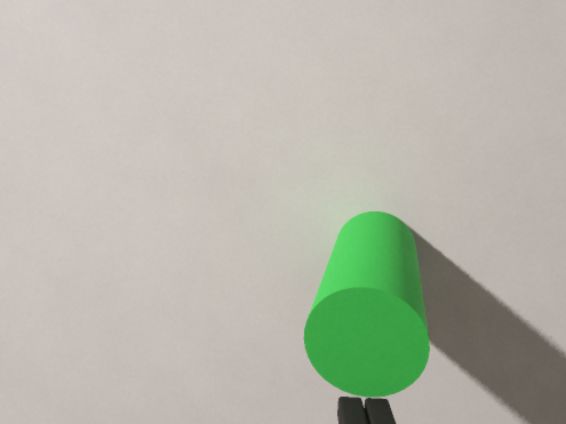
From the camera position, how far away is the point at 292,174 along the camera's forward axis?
0.206 metres

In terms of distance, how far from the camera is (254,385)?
9.60 inches

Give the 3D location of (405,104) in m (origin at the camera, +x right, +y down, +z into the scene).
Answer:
(0.052, -0.045, 0.187)

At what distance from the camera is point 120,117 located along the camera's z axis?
8.63 inches

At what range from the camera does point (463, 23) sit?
0.174m

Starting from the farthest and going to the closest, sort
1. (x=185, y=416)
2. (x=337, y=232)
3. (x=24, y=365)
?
1. (x=24, y=365)
2. (x=185, y=416)
3. (x=337, y=232)

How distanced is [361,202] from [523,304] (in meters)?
0.085

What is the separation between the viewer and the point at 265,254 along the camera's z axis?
22.1cm

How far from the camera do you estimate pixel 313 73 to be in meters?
0.192

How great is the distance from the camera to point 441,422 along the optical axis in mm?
223

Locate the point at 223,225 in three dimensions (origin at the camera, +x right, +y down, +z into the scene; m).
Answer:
(-0.030, 0.007, 0.222)

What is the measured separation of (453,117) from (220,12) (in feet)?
0.362

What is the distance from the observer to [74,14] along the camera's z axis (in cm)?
21.0

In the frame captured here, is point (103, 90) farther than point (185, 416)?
No

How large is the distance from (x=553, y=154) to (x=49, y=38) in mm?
236

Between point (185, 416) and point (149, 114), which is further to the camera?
point (185, 416)

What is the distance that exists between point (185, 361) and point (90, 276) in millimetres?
73
